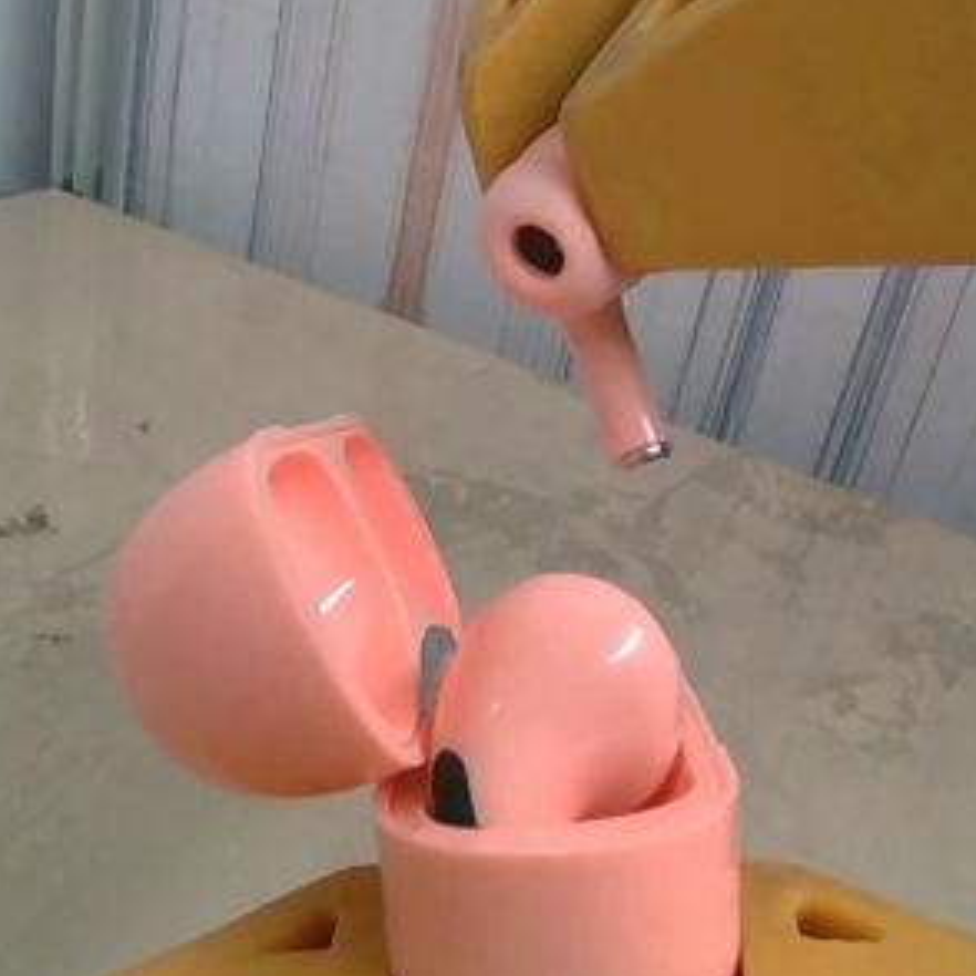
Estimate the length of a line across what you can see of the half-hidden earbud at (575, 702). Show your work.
Real size: about 1.5 cm
Edges: (436, 702), (685, 702)
Size in pixels = 685 - 436 = 249 px
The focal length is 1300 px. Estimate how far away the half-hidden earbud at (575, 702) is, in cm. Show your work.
Depth = focal length * real size / size in pixels = 1300 * 1.5 / 249 = 7.8 cm
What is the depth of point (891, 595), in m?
0.61
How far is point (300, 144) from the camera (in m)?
0.84
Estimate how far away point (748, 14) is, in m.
0.10
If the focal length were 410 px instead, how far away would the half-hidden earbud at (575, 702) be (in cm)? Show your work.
Depth = focal length * real size / size in pixels = 410 * 1.5 / 249 = 2.5 cm
